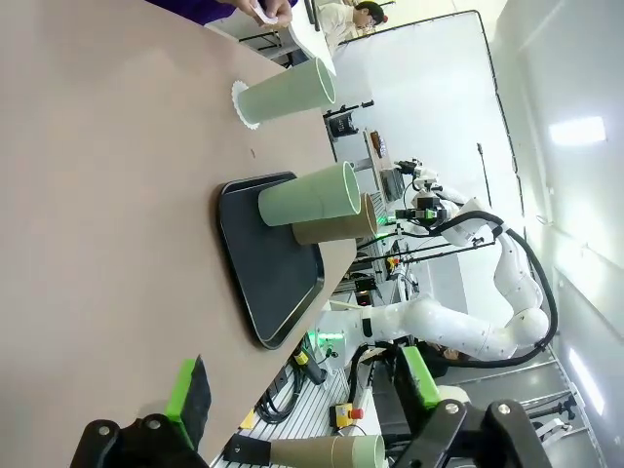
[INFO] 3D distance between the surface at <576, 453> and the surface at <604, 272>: 171cm
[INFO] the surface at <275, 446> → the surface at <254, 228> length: 51cm
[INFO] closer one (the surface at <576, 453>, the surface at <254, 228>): The surface at <254, 228>
